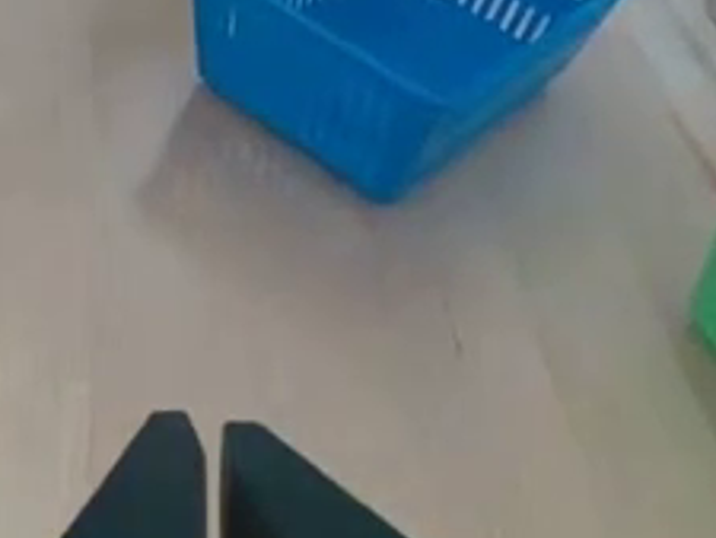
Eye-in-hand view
**Question:** For this image, determine the depth of the spot at (287,233).
**Answer:** Estimated at 13.5 inches.

**Question:** Next: the spot at (698,46) or the spot at (313,288), which is closer to the camera?
**Answer:** Going with the spot at (313,288).

**Question:** Tell me the distance between the spot at (287,233) and the spot at (622,313).
**Answer:** 4.4 inches

**Question:** which one is more distant the spot at (469,230) or the spot at (650,463)
**Answer:** The spot at (469,230) lies farther out.

**Question:** Which is nearer to the camera, would you say: the spot at (14,424) or the spot at (622,313)?
**Answer:** The spot at (14,424) is closest.

